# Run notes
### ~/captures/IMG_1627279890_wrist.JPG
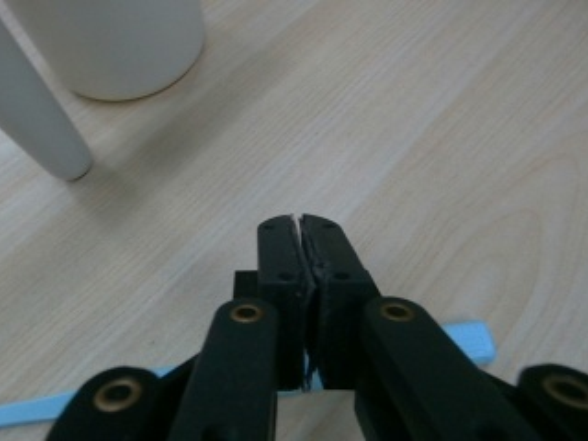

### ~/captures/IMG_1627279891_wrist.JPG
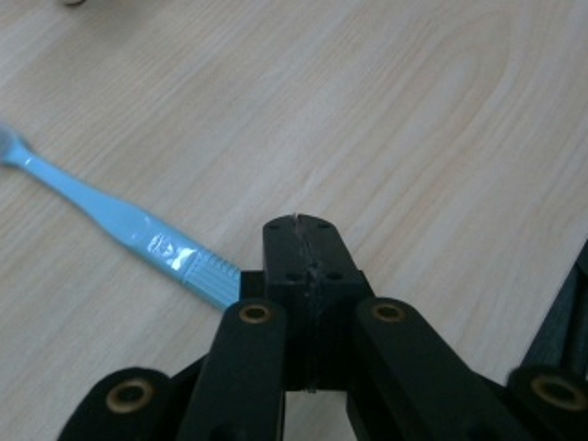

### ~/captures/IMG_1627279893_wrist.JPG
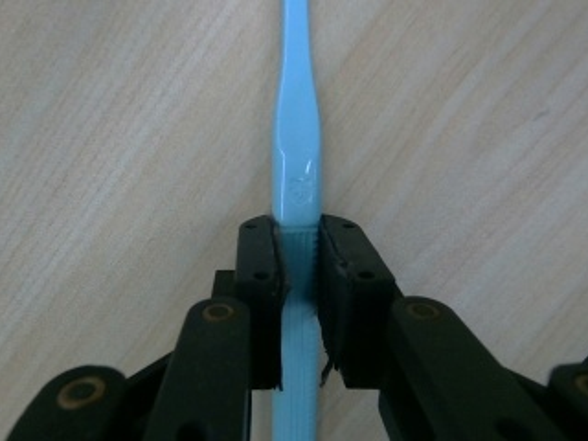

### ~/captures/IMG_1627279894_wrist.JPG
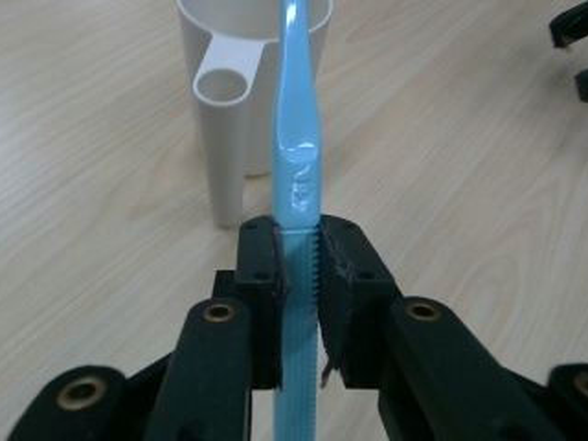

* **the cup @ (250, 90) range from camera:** 15 cm
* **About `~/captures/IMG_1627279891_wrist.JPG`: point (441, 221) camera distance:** 13 cm
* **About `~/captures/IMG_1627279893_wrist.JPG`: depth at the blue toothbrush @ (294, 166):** 9 cm
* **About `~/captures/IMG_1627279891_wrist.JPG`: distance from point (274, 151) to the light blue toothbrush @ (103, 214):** 6 cm
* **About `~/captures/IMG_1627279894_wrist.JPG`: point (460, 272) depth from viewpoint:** 23 cm
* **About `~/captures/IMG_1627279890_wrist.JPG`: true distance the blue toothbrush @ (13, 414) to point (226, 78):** 14 cm
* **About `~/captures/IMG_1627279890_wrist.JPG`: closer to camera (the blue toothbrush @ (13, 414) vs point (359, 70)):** the blue toothbrush @ (13, 414)
